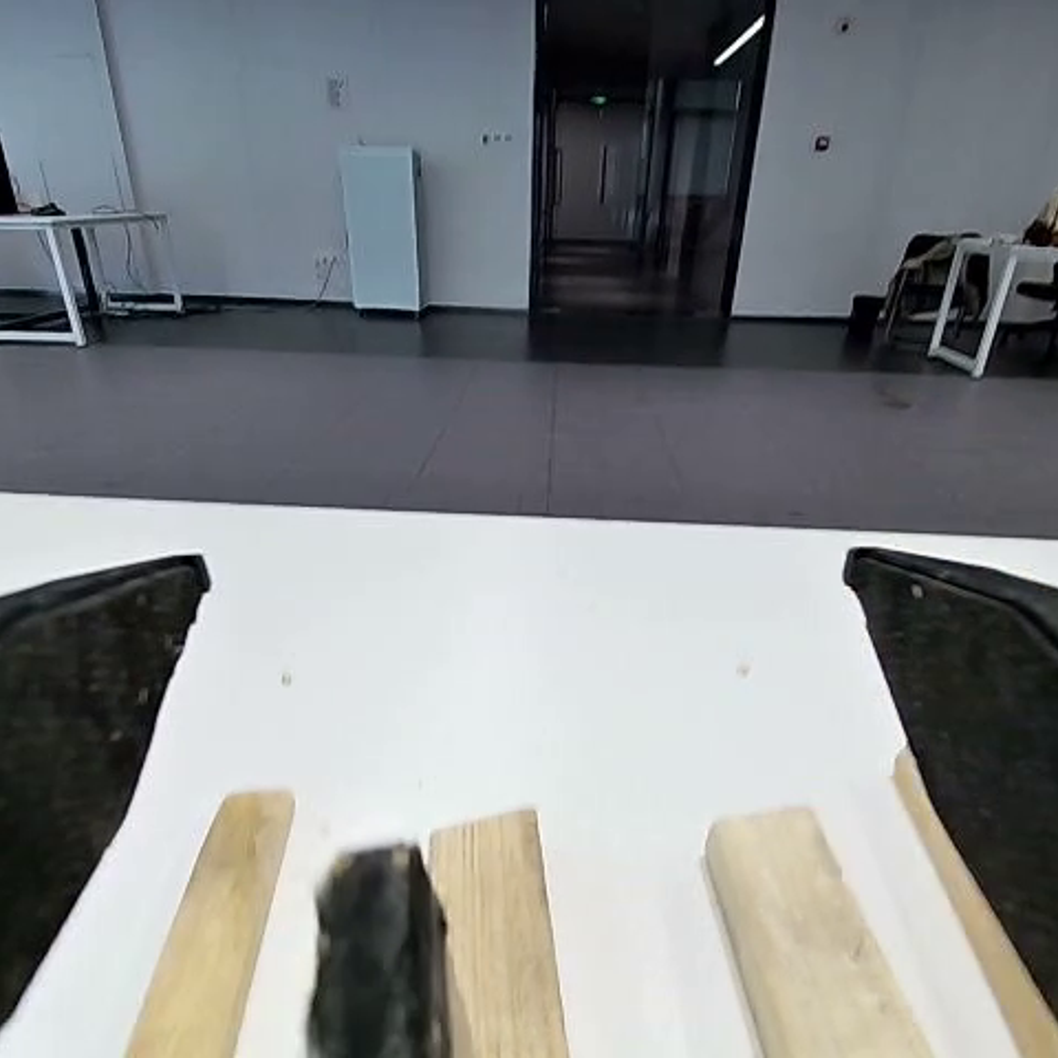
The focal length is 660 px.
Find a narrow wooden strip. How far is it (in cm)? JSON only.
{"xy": [825, 997], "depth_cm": 18.4}
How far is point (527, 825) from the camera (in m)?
0.239
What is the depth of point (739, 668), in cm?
34.2
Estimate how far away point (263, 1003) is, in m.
0.189
